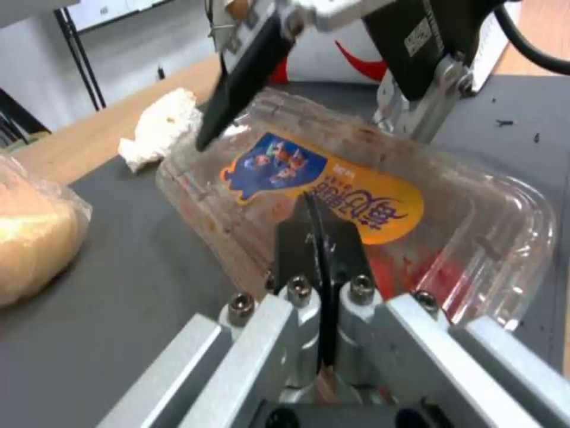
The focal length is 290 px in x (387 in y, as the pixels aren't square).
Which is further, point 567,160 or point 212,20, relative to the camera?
point 212,20

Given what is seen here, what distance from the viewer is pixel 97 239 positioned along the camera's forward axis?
222mm

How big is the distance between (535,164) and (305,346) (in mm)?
191

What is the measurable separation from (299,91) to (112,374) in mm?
299

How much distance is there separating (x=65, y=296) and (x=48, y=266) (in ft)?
0.06

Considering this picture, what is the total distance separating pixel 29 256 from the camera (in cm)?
16.7

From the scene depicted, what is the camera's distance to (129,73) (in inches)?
102.21

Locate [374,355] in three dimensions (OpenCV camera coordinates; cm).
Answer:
(2.8, 3.3, 8.9)

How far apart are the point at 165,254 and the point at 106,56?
9.386 ft

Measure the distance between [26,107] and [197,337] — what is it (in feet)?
9.41

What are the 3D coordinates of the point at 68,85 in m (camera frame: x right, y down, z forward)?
(-1.743, -0.783, 2.288)

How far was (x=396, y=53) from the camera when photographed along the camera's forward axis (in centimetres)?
13.6

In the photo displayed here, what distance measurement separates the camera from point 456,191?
0.18 metres

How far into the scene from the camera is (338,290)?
9.9 centimetres

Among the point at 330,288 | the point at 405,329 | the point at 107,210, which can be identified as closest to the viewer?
the point at 405,329

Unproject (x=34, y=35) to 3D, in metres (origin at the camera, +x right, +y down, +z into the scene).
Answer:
(-1.822, -0.977, 2.065)

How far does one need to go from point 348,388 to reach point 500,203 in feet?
0.43

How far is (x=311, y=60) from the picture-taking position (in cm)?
34.3

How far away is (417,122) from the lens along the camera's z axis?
15.5 cm

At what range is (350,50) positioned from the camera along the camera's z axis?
29.8cm

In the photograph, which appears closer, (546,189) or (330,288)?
(330,288)

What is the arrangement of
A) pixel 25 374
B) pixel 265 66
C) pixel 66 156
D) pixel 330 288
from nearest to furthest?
pixel 330 288
pixel 265 66
pixel 25 374
pixel 66 156
